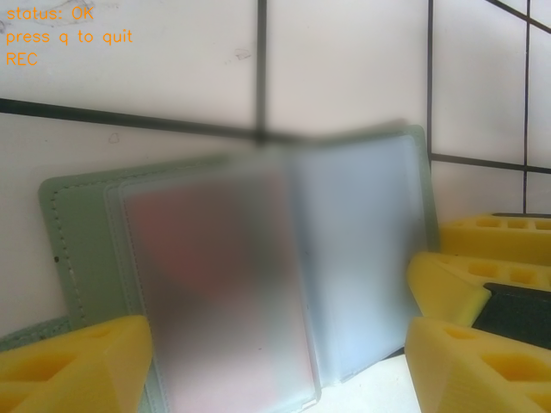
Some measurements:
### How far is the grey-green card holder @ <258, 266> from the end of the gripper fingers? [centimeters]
3.3 centimetres

